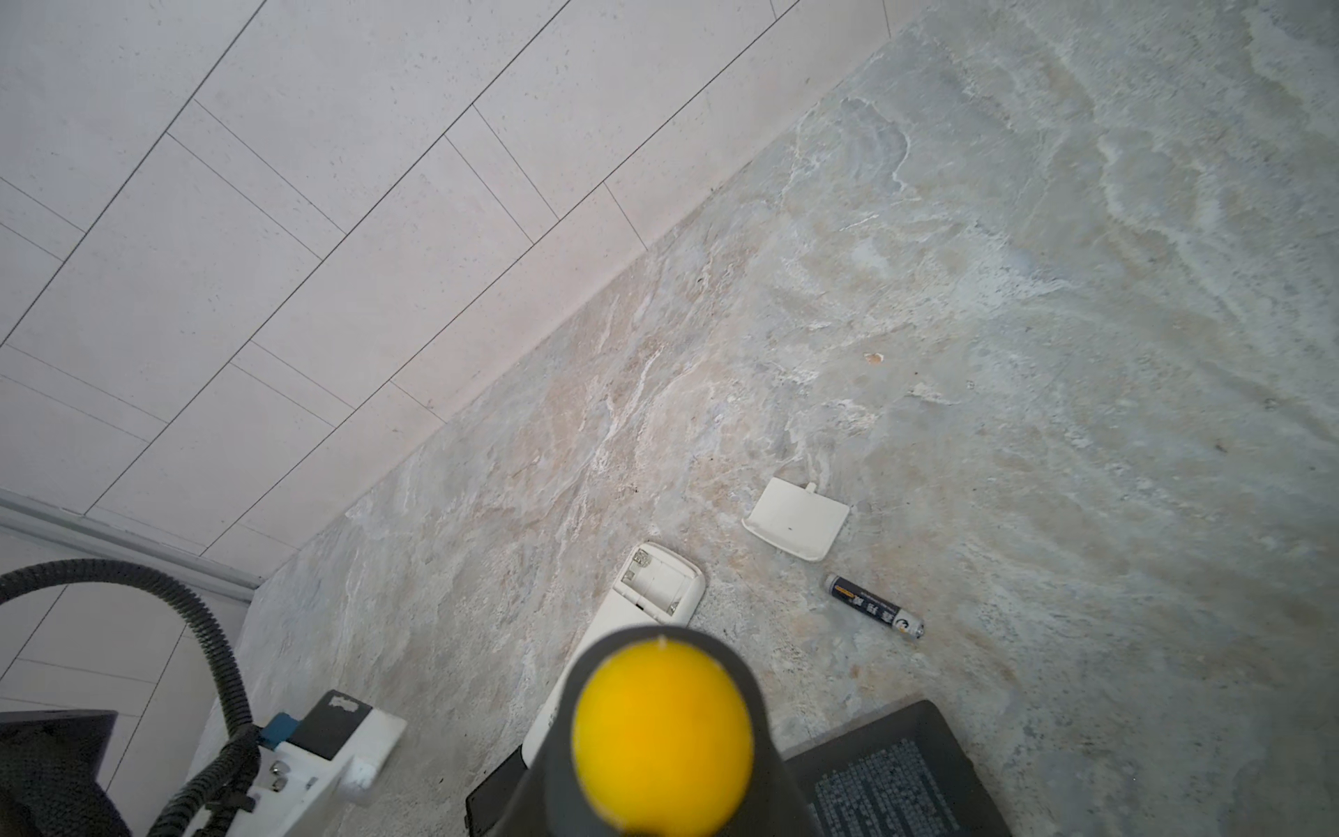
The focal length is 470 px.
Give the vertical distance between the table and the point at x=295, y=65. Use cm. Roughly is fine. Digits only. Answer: 29
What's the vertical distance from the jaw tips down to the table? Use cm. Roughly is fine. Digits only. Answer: 15
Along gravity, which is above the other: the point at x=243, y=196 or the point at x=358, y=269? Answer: point at x=243, y=196
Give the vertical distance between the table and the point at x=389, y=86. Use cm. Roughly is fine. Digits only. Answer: 24
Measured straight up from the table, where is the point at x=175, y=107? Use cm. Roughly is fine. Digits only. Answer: 33
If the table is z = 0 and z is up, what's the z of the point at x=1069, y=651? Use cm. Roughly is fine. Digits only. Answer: 0
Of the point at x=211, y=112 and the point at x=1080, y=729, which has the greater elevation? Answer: point at x=211, y=112
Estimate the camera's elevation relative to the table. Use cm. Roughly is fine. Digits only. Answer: 24
